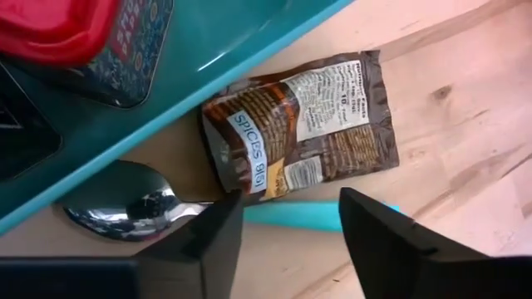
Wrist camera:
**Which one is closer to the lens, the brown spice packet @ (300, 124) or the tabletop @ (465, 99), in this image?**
the brown spice packet

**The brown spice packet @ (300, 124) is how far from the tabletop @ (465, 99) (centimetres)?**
14.7cm

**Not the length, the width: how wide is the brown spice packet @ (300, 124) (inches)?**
2.5in

